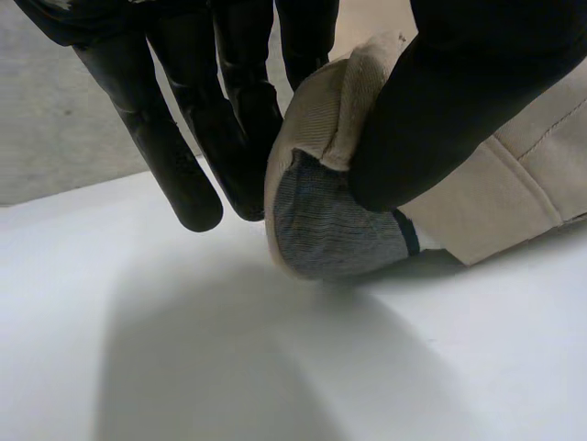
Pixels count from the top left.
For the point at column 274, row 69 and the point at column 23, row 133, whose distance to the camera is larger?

point at column 274, row 69

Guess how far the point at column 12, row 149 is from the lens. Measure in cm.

45.4

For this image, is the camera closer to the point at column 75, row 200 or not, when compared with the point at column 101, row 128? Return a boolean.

True

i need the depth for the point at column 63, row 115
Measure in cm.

46.6

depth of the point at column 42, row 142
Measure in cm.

46.6

